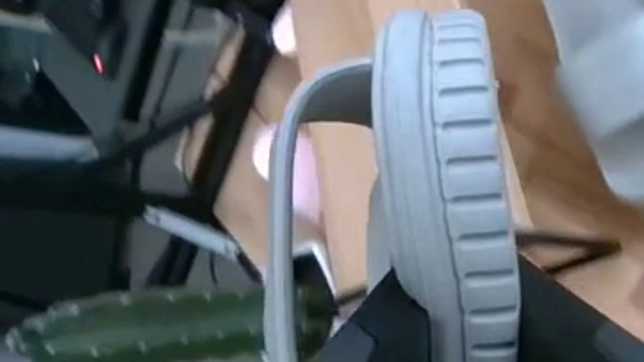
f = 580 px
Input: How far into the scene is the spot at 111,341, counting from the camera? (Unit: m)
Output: about 0.454 metres
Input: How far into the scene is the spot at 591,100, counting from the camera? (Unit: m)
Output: about 0.435 metres
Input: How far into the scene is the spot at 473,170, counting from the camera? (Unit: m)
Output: about 0.086 metres
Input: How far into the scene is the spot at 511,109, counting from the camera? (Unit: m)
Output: about 0.561 metres
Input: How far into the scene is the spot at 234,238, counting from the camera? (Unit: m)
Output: about 0.942 metres
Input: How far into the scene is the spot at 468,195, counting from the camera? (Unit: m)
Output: about 0.085 metres
